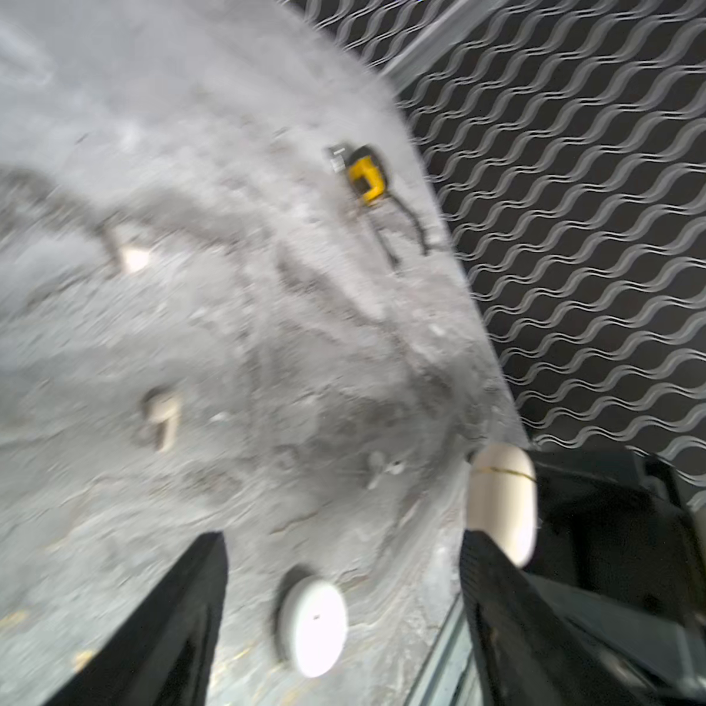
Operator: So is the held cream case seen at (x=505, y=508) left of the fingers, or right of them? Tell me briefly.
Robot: Right.
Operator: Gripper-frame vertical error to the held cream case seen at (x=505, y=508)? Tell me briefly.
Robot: It's 3.3 cm down.
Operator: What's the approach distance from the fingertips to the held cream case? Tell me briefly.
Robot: Close to 4.2 cm.
